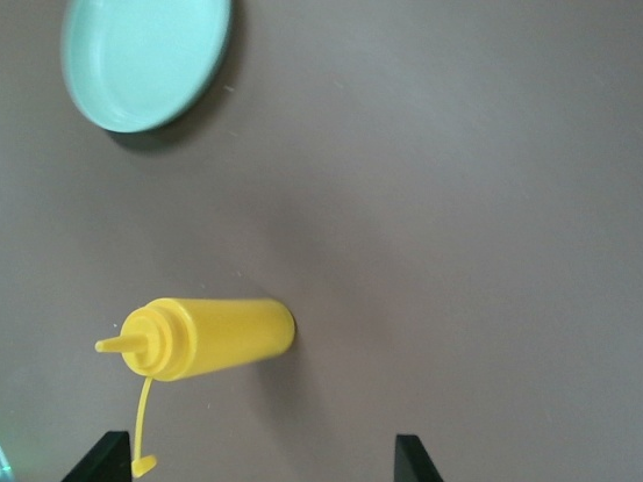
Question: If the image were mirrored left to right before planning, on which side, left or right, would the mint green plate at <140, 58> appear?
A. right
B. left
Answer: A

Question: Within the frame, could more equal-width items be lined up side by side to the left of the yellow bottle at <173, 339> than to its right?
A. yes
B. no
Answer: B

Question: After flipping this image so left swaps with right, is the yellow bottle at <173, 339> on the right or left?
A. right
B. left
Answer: A

